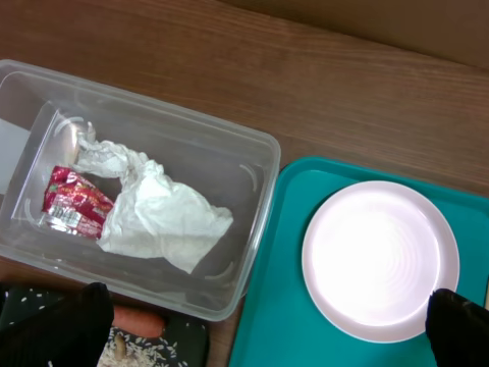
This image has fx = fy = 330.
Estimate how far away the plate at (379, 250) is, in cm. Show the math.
Physical size ≈ 18.9 cm
Edge pixels: (331, 323), (426, 197)
Size in the image = √((426 - 331)² + (323 - 197)²) = 158 px
Distance = focal length · physical size / size in the image = 330 · 18.9 / 158 = 39.5 cm
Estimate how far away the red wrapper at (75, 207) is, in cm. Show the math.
Physical size ≈ 6.5 cm
Edge pixels: (68, 231), (85, 179)
Size in the image = √((85 - 68)² + (231 - 179)²) = 55 px
Distance = focal length · physical size / size in the image = 330 · 6.5 / 55 = 39.0 cm
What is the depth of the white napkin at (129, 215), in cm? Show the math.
Physical size ≈ 10.7 cm
Edge pixels: (107, 250), (162, 167)
Size in the image = √((162 - 107)² + (250 - 167)²) = 100 px
Distance = focal length · physical size / size in the image = 330 · 10.7 / 100 = 35.3 cm
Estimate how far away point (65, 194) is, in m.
0.376
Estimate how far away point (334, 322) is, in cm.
37.9
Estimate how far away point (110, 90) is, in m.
0.339
